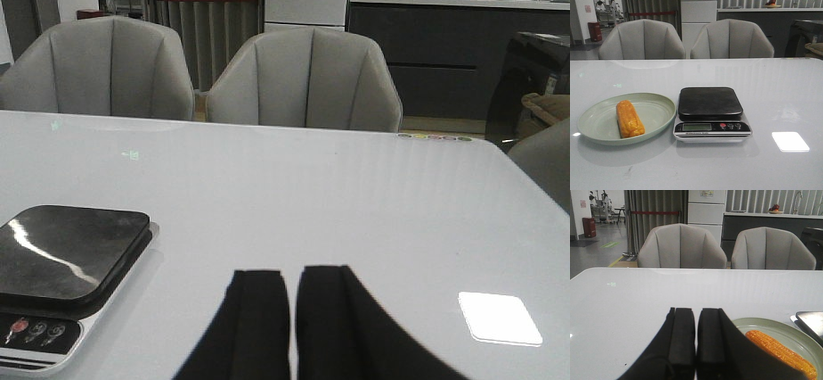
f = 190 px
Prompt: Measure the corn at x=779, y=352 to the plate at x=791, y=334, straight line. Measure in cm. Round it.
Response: 11

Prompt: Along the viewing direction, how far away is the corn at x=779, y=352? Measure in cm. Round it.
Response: 32

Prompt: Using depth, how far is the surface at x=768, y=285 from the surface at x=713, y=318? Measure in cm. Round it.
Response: 68

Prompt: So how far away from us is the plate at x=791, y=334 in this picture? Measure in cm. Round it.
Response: 42

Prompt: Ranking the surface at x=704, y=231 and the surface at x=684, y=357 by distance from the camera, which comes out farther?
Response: surface at x=704, y=231

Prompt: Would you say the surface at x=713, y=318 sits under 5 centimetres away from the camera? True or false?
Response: False.

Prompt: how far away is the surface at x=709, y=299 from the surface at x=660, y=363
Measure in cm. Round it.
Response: 54

